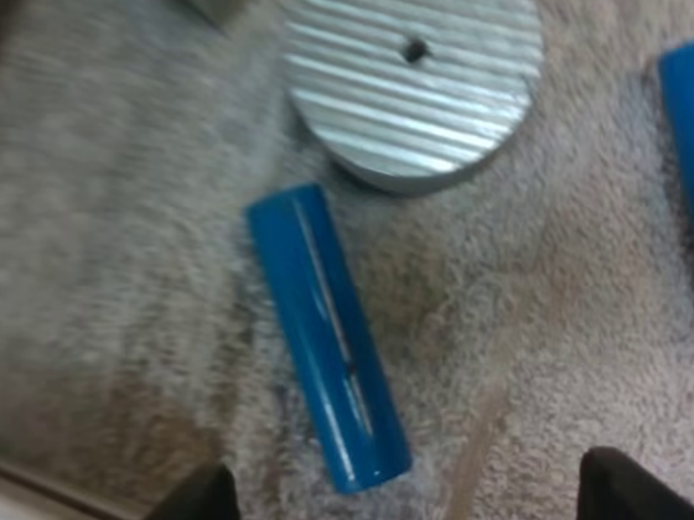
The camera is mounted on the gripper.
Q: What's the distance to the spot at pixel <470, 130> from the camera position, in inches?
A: ~6 in.
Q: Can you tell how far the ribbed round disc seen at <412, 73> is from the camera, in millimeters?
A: ~145 mm.
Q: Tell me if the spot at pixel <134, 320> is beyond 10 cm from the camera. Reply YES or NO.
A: YES.
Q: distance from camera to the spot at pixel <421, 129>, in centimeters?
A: ~14 cm.
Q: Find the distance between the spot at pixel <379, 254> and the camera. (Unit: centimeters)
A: ~17 cm.
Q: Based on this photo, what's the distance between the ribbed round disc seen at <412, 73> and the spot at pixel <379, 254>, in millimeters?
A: ~43 mm.
